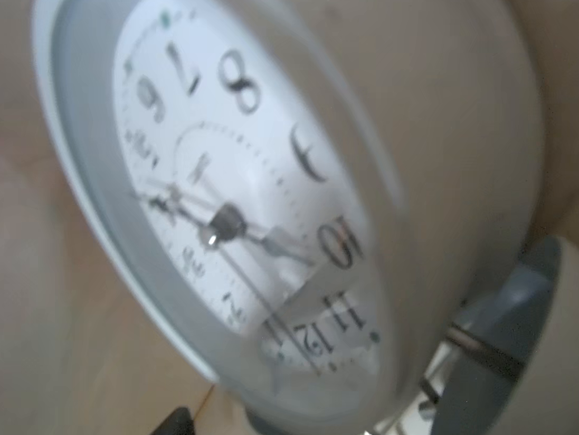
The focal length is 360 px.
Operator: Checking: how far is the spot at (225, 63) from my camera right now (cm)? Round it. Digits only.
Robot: 7
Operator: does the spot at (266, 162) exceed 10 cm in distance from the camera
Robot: No.
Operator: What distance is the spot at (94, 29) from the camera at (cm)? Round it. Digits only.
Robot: 9
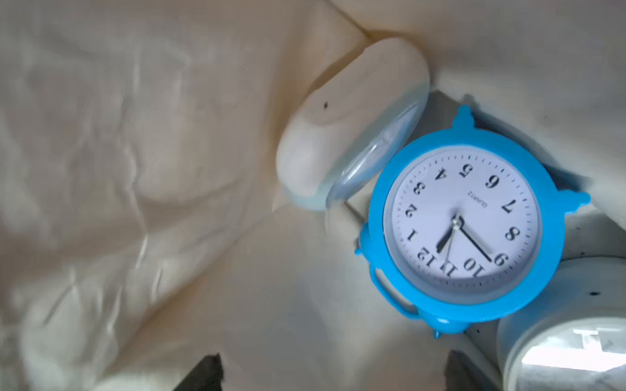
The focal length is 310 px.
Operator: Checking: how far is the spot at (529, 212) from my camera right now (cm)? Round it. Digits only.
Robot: 16
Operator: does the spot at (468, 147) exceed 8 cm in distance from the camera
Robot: Yes.
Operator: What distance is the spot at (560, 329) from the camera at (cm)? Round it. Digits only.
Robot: 14
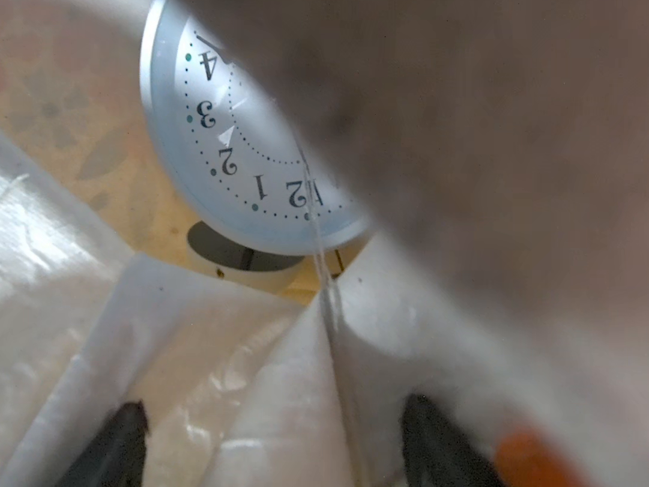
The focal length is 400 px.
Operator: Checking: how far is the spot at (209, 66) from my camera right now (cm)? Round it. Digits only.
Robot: 15
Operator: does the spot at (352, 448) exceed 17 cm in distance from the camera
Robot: No.
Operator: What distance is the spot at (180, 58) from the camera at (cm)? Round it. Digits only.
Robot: 15
